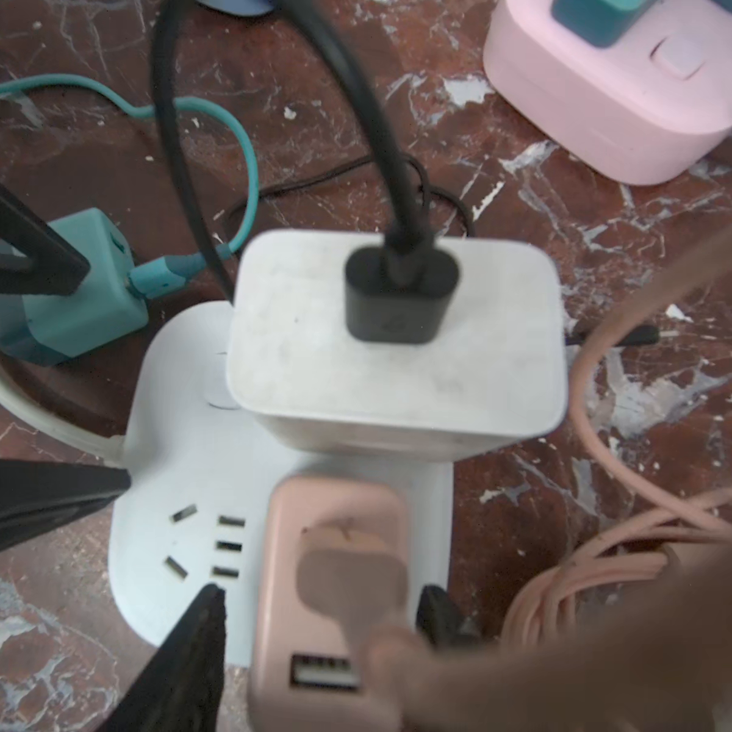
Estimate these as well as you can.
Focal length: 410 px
Input: If you cut the photo in half but wanted to keep the pink socket at x=634, y=95, which half would you throw away, right or left?
Output: left
Input: From the camera's point of view, which way should the gripper move to get away from the loose teal plug at x=63, y=318, right or left?
Output: right
Input: If the white plug at x=393, y=388 were mistakenly moved to exactly where the loose teal plug at x=63, y=318 is, would it shift to the left or right?
Output: left
Input: Would `dist(the loose teal plug at x=63, y=318) < dist(the white plug at x=393, y=388)` evaluate to true, with dist measured from the camera?
Output: no
Input: Which side of the image, right or left, is nearer to the pink socket at x=634, y=95?
Output: right
Input: Which of the white plug at x=393, y=388 or the white socket at x=182, y=392 could a straight wire from the camera reach using the shorter length?
Output: the white plug
